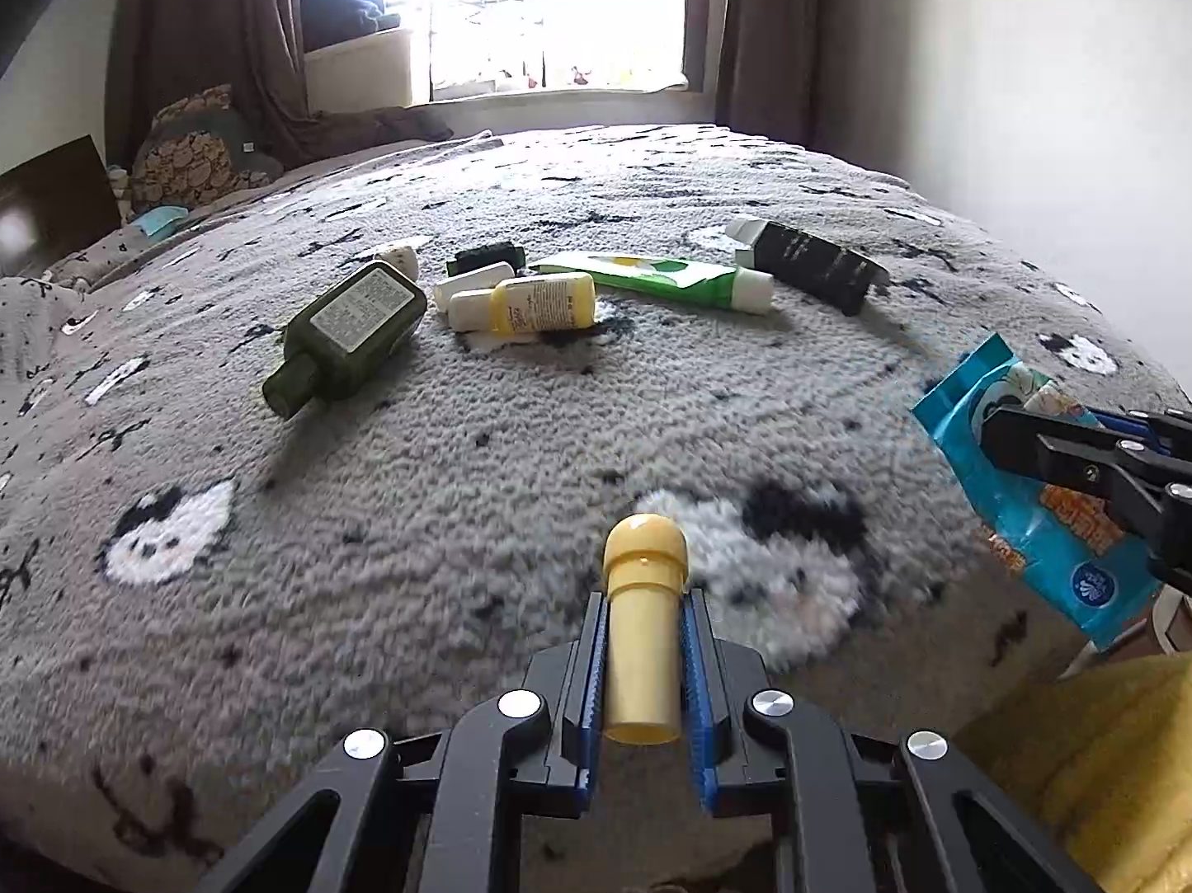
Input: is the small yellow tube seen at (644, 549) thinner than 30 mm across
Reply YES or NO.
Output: YES
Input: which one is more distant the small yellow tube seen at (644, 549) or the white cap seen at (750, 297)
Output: white cap
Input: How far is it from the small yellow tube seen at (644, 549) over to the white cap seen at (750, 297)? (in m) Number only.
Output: 0.219
